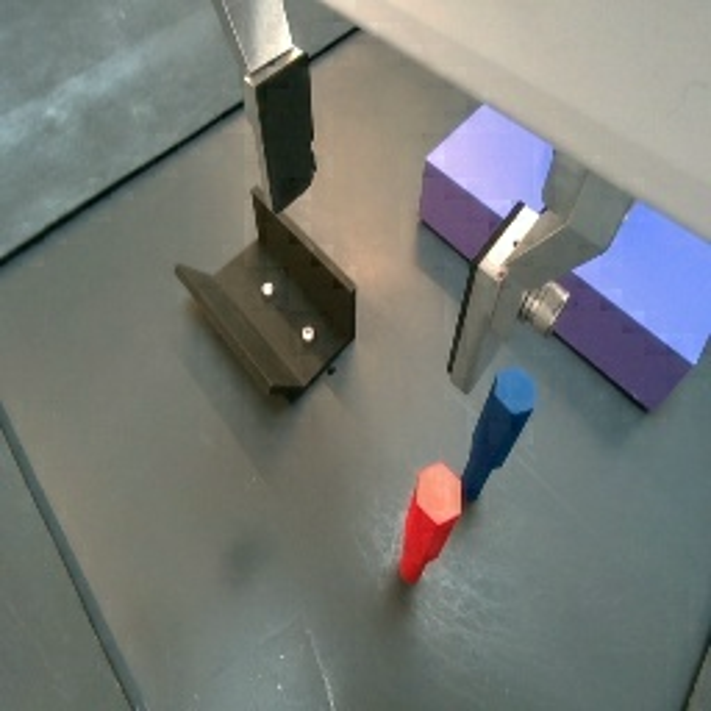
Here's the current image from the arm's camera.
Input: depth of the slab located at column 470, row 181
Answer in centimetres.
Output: 36.2 centimetres.
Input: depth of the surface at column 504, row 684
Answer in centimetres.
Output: 25.3 centimetres.
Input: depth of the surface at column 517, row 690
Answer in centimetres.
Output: 25.2 centimetres.
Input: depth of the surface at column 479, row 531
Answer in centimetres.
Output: 29.2 centimetres.
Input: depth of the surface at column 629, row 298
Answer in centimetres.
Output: 30.9 centimetres.
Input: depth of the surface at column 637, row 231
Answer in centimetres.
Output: 33.8 centimetres.
